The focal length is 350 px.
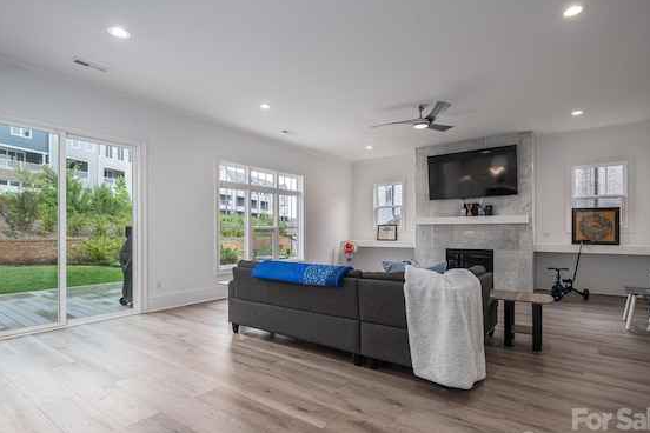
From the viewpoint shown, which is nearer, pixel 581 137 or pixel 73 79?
pixel 73 79

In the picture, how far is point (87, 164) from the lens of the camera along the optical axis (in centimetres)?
436

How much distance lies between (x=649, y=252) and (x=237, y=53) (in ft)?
21.8

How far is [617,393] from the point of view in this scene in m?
2.48

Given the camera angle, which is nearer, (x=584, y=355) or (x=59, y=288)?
(x=584, y=355)

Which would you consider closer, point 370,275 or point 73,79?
point 370,275

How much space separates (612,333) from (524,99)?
3.05 metres

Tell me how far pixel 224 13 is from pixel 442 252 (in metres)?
5.83

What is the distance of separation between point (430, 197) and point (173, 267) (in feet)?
16.6

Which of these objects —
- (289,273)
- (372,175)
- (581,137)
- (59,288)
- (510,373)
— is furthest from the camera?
(372,175)

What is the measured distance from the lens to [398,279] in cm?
282

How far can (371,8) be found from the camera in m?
2.84

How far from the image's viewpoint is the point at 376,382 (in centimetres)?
263

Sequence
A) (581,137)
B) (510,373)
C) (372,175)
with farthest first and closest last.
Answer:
(372,175), (581,137), (510,373)

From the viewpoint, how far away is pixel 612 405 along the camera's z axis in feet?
7.59

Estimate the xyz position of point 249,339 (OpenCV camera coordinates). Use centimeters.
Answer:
(-80, 129, 363)

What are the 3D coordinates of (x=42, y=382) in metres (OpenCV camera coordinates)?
(-2.10, 1.24, 2.54)

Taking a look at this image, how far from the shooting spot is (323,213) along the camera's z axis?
8.12 metres

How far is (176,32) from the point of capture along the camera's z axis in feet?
10.2

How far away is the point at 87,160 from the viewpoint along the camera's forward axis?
436 cm

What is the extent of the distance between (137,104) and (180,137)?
2.36 ft

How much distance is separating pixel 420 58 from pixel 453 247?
171 inches

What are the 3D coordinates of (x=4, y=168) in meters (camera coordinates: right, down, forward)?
(-3.43, -0.51, 3.71)
